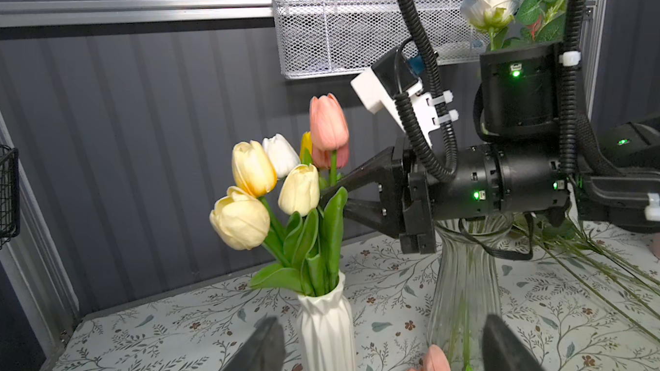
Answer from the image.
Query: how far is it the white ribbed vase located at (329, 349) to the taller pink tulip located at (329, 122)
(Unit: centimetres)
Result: Around 22.0 cm.
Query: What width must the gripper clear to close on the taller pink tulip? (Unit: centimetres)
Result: 3.2 cm wide.
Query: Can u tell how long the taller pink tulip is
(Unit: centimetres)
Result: Around 5.0 cm long.
